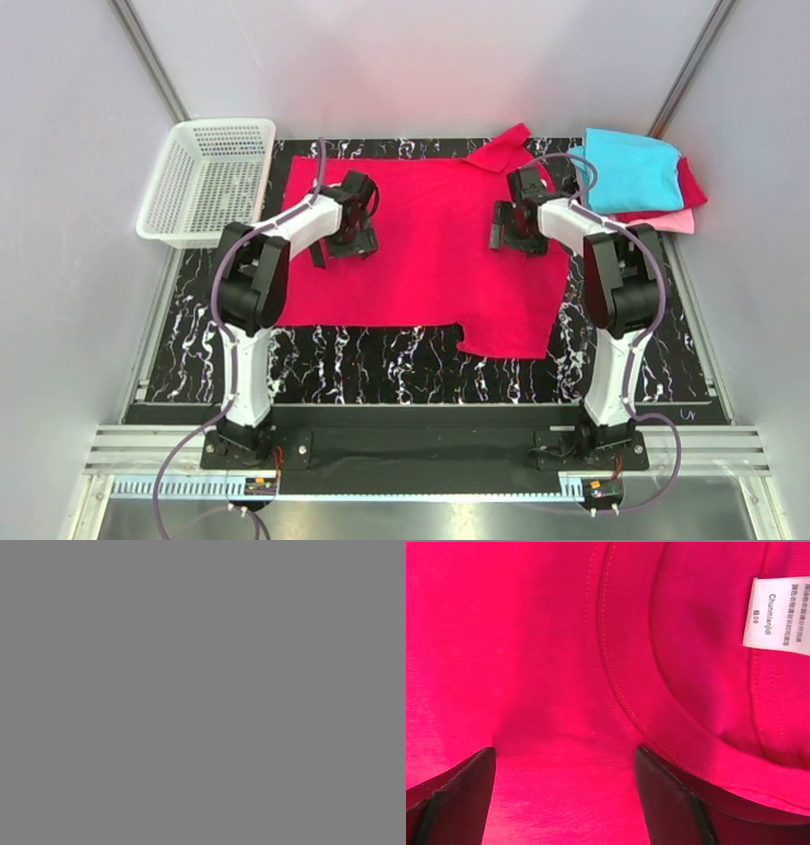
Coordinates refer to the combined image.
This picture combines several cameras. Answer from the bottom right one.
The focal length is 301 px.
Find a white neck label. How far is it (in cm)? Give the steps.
Location: (779, 614)
Edges: (776, 578), (776, 650)
Apparent span = 650 - 578 = 72 px
True span ≈ 2.7 cm
Distance = focal length · true span / apparent span = 301 · 2.7 / 72 = 11.3 cm
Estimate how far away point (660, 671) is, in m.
0.131
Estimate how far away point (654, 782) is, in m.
0.119
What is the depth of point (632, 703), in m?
0.137
